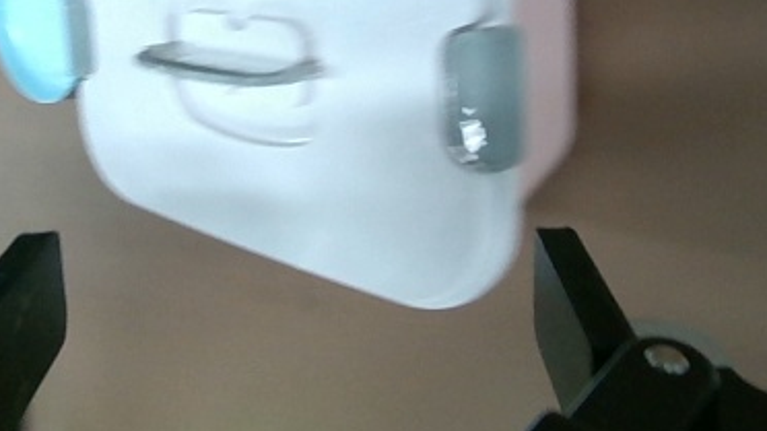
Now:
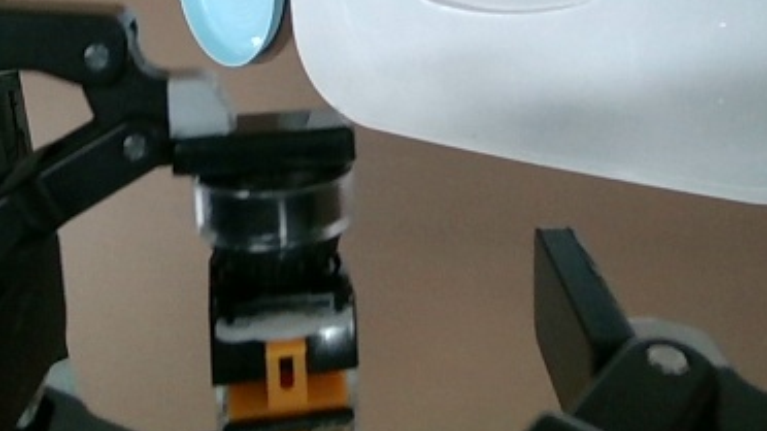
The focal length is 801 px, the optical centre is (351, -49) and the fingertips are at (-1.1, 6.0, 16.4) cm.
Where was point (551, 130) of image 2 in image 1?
[276, 234]
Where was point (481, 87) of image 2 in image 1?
[227, 192]
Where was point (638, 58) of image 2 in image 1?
[331, 193]
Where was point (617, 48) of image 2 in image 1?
[319, 183]
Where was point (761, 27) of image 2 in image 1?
[408, 188]
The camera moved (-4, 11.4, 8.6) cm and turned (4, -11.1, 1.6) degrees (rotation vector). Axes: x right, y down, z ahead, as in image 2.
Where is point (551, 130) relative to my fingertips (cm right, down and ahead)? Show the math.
Match in image 1: (276, 234)
Lens distortion: small
With the camera's turn undone = (276, 234) rotated by (-4, 11.1, -1.6) degrees = (441, 299)
Shift in y = 299 - 130 = 169 px
Pixels from centre = 299 - (-49) = 348 px
Depth = (focal length × move down - pixels from centre × move ahead) / shift = (801 × 11.4 - 348 × 8.6) / 169 = (9131.4 - 2992.8) / 169 = 6138.6 / 169 = 36.3 cm
Right of the camera = (x - centre x) × depth / focal length = (551 - 351) × 36.3 / 801 = 9.1 cm
Down from the camera = (y - centre y) × depth / focal length = (130 - (-49)) × 36.3 / 801 = 8.1 cm
Offset = (right, down, depth) - fingertips = (9.1, 8.1, 36.3) - (-1.1, 6.0, 16.4) = (10.2, 2.1, 19.9) cm
Between the fingers? no
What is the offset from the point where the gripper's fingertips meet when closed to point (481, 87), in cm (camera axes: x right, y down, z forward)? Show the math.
Match in image 1: (227, 192)
Lens distortion: small
With the camera's turn undone = (227, 192) rotated by (-4, 11.1, -1.6) degrees = (390, 253)
Shift in y = 253 - 87 = 166 px
Pixels from centre = 253 - (-49) = 302 px
Depth = (focal length × move down - pixels from centre × move ahead) / shift = (801 × 11.4 - 302 × 8.6) / 166 = (9131.4 - 2597.2) / 166 = 6534.2 / 166 = 39.4 cm
Right of the camera = (x - centre x) × depth / focal length = (481 - 351) × 39.4 / 801 = 6.4 cm
Down from the camera = (y - centre y) × depth / focal length = (87 - (-49)) × 39.4 / 801 = 6.7 cm
Offset = (right, down, depth) - fingertips = (6.4, 6.7, 39.4) - (-1.1, 6.0, 16.4) = (7.5, 0.7, 23.0) cm
Between the fingers? no
